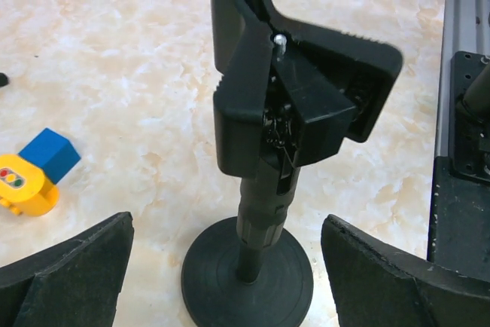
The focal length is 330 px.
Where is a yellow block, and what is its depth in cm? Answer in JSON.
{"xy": [15, 181], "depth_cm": 29.1}
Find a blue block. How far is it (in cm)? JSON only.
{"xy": [48, 152], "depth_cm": 30.6}
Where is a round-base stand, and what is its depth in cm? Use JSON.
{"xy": [248, 316], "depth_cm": 25.3}
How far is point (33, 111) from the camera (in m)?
0.377
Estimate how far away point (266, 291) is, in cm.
26.1
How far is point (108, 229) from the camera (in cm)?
12.2
